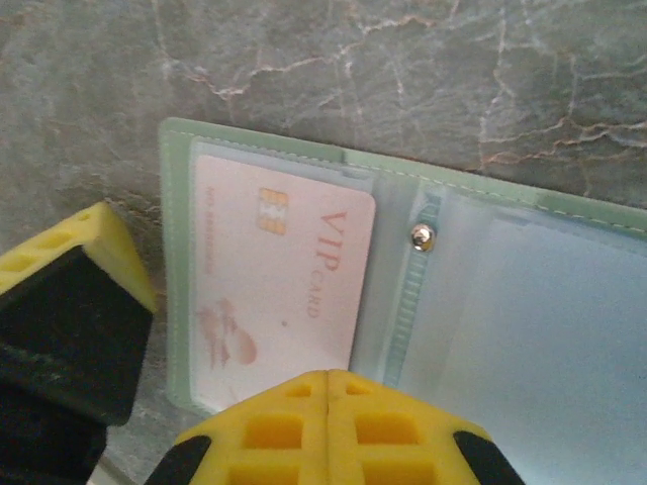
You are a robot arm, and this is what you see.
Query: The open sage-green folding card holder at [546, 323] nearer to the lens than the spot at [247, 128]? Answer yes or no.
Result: yes
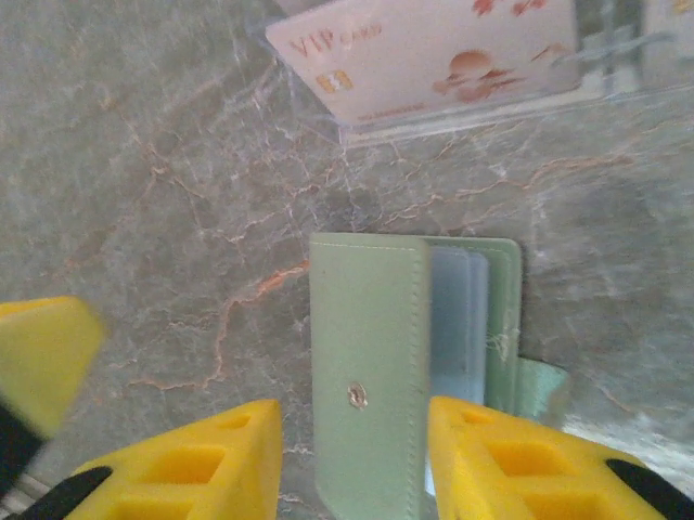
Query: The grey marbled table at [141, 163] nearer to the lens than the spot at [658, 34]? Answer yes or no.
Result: no
